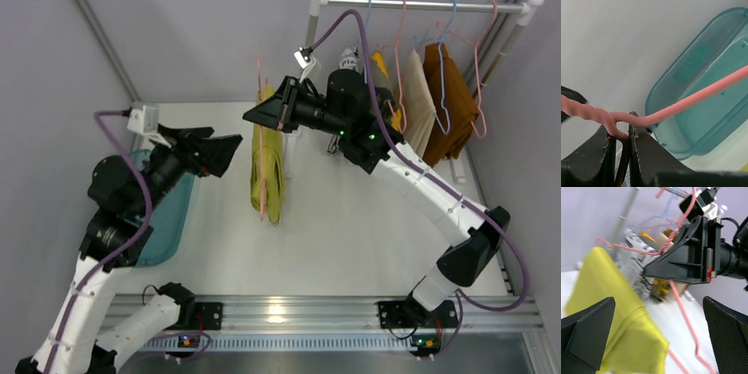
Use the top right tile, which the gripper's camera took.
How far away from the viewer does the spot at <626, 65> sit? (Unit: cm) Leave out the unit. 71.6
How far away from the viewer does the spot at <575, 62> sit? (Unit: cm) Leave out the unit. 65.8
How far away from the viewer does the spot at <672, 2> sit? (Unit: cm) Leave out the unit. 65.7
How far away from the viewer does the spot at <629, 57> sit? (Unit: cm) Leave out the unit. 70.5
